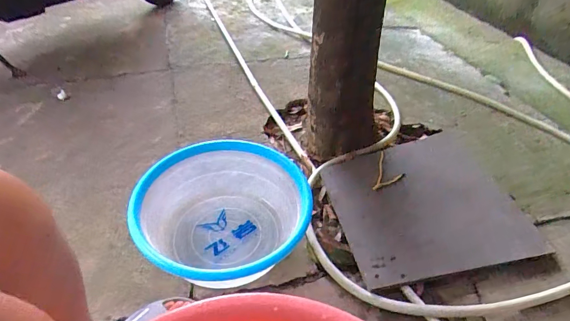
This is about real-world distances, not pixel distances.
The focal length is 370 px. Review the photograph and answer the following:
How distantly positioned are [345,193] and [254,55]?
0.82 m

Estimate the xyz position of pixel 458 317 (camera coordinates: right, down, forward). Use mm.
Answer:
(358, 323, 763)

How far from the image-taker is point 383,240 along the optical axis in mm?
903

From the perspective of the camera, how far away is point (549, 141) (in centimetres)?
125.2

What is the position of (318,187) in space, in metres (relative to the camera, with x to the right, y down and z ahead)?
(0.093, 0.076, 1.033)

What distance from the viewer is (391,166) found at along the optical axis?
1.04m

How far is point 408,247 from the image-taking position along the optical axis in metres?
0.88

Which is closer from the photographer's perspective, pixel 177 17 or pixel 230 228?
pixel 230 228

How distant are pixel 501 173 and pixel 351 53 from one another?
1.992ft

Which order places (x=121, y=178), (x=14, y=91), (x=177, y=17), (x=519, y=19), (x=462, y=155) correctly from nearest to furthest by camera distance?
(x=121, y=178)
(x=462, y=155)
(x=14, y=91)
(x=177, y=17)
(x=519, y=19)

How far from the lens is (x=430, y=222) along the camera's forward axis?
934 mm

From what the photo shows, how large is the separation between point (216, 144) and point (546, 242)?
86.1 centimetres

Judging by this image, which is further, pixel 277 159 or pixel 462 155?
pixel 462 155

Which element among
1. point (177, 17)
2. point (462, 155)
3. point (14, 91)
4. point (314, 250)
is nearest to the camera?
point (314, 250)

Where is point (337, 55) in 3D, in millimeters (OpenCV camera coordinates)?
(134, -266, 931)

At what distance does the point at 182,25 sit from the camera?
1.78 metres

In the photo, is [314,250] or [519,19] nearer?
[314,250]

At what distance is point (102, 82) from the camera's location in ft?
4.33

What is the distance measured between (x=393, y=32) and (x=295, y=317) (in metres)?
1.86

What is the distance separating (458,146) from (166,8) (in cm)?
139.0

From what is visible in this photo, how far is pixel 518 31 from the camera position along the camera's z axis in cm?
218.3

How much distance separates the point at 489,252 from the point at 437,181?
22.9 cm

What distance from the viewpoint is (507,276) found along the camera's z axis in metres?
0.83
